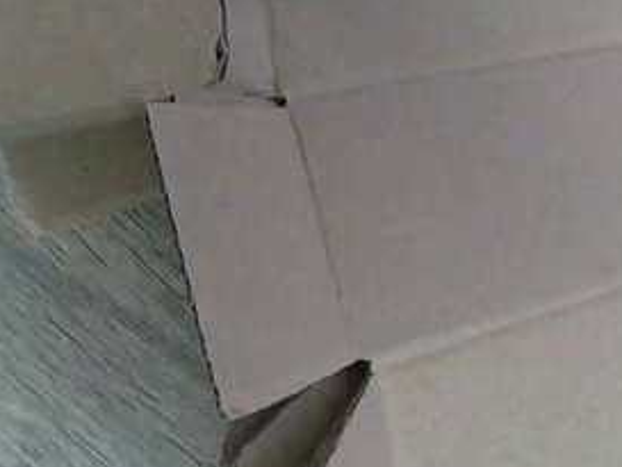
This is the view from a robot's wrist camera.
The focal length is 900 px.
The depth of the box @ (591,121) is 18 centimetres.
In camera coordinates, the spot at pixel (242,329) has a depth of 13 centimetres.
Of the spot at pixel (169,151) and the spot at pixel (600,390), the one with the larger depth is the spot at pixel (600,390).
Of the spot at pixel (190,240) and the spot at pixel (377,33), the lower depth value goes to the spot at pixel (190,240).
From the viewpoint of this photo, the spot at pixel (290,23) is 16 centimetres away.
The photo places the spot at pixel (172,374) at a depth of 18 centimetres.
